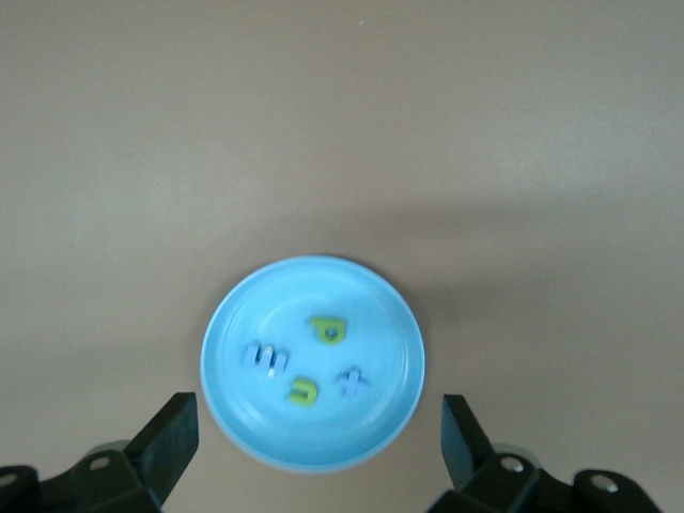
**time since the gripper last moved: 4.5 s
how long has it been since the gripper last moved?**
it's been 4.5 s since the gripper last moved.

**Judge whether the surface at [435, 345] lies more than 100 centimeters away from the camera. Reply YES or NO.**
NO

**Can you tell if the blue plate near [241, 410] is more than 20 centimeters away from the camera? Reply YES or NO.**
YES

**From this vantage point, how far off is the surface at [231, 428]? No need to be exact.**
38 centimeters

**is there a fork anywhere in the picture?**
no, there isn't one

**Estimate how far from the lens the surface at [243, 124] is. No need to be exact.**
37 centimeters

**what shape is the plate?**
round

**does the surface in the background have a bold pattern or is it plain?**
it's plain, with just some soft shadows and a slight sheen.

